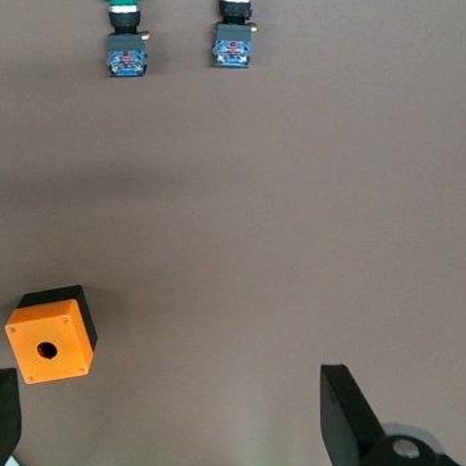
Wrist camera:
side-to-side offset of the orange box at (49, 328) from fingertips
I need it in centimeters.

It's 15.0 centimeters to the left.

Along the tool's pointing axis, how far past the tip is the orange box? I need it in centimeters.

I'd say 36.8 centimeters.

